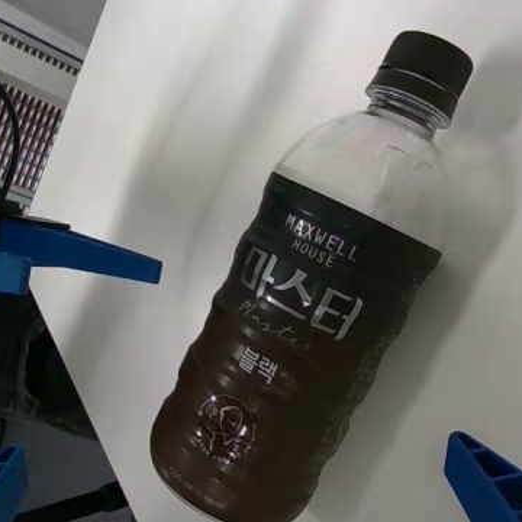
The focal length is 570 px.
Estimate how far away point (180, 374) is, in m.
0.23
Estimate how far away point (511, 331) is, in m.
0.19
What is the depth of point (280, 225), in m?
0.19
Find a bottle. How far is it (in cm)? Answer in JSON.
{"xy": [337, 250], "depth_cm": 18.4}
